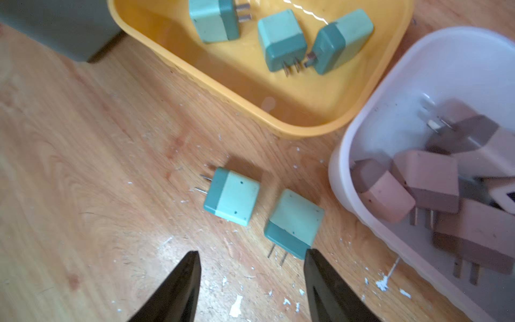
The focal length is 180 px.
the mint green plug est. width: 44 millimetres
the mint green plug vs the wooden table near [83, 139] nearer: The mint green plug
